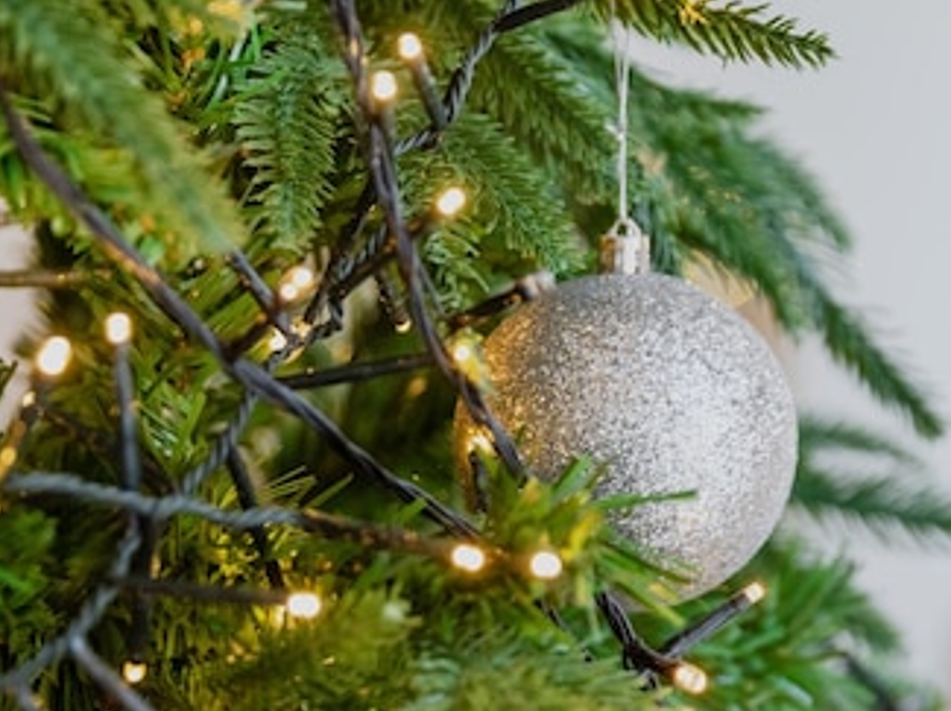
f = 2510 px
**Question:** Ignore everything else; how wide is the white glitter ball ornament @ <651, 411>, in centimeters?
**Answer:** Somewhere near 7.4 cm.

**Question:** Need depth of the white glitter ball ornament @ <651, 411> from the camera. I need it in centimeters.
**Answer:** 55.7 cm, roughly.

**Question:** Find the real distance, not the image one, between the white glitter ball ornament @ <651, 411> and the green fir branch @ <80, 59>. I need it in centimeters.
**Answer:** approx 15.3 cm

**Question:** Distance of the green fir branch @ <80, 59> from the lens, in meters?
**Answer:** Close to 0.470 m.

